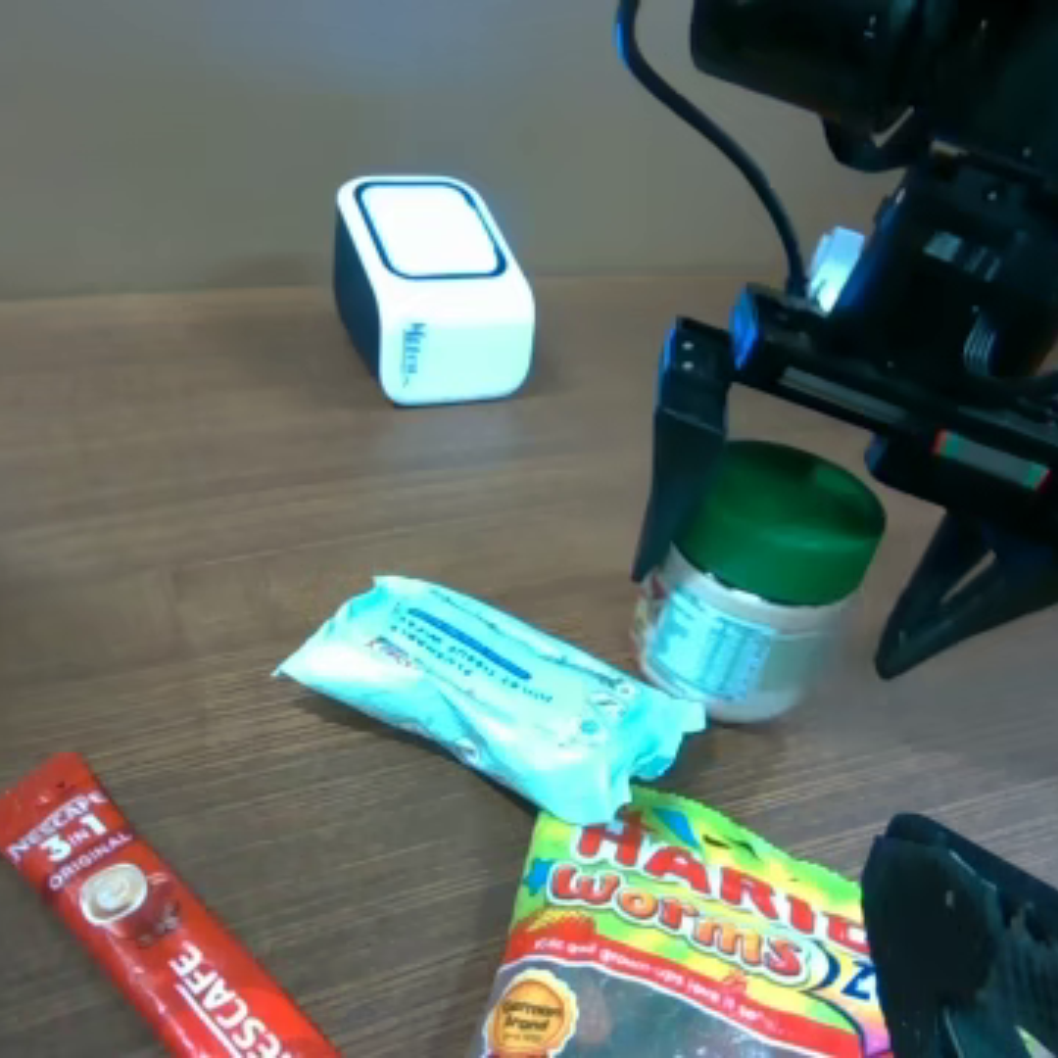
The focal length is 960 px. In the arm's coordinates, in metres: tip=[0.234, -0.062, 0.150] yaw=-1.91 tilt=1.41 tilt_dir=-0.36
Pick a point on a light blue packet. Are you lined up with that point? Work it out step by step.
Light blue packet: at (442, 665)
Going straight down, the gripper lands: below the image
Offset right in the image ≈ 0.030 m
Offset up in the image ≈ 0.178 m
Image right, in the arm's axes = (cos(yaw), sin(yaw)) = (cos(-1.91), sin(-1.91)) = (-0.333, -0.943)
Image up, in the arm's axes = (-sin(yaw), cos(yaw)) = (0.943, -0.333)
Move = offset right · image right + offset up · image up = 0.030 · (-0.333, -0.943) + 0.178 · (0.943, -0.333) = (0.158, -0.088) m
Target = tip + move = (0.234, -0.062) + (0.158, -0.088) = (0.392, -0.150) m
Distance to move = √(0.158² + (-0.088)²) = 0.181 m
Lined up (within 0.02 m)? 0.181 ≥ 0.02, so no
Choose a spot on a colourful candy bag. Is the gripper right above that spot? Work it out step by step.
Colourful candy bag: at (683, 950)
Going straight down, the gripper lands: below the image
Offset right in the image ≈ 0.088 m
Offset up in the image ≈ 0.077 m
Image right, in the arm's axes = (cos(yaw), sin(yaw)) = (cos(-1.91), sin(-1.91)) = (-0.333, -0.943)
Image up, in the arm's axes = (-sin(yaw), cos(yaw)) = (0.943, -0.333)
Move = offset right · image right + offset up · image up = 0.088 · (-0.333, -0.943) + 0.077 · (0.943, -0.333) = (0.043, -0.109) m
Target = tip + move = (0.234, -0.062) + (0.043, -0.109) = (0.277, -0.171) m
Distance to move = √(0.043² + (-0.109)²) = 0.117 m
Lined up (within 0.02 m)? 0.117 ≥ 0.02, so no
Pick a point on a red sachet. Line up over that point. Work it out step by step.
Red sachet: at (195, 983)
Going straight down, the gripper lands: below the image
Offset right in the image ≈ -0.034 m
Offset up in the image ≈ 0.071 m
Image right, in the arm's axes = (cos(yaw), sin(yaw)) = (cos(-1.91), sin(-1.91)) = (-0.333, -0.943)
Image up, in the arm's axes = (-sin(yaw), cos(yaw)) = (0.943, -0.333)
Move = offset right · image right + offset up · image up = -0.034 · (-0.333, -0.943) + 0.071 · (0.943, -0.333) = (0.078, 0.008) m
Target = tip + move = (0.234, -0.062) + (0.078, 0.008) = (0.312, -0.054) m
Distance to move = √(0.078² + 0.008²) = 0.078 m
Lined up already (within 0.02 m)? 0.078 ≥ 0.02, so no
